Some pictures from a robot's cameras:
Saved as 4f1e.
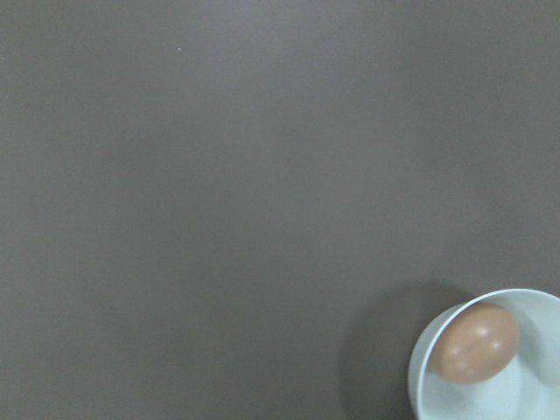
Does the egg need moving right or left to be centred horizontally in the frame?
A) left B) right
A
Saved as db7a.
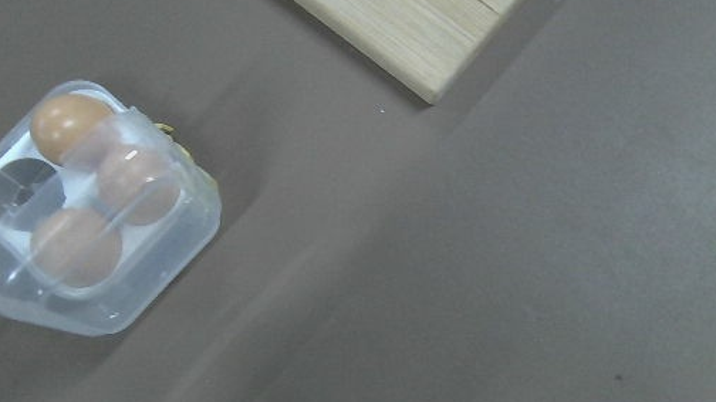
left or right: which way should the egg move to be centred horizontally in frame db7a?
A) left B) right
B
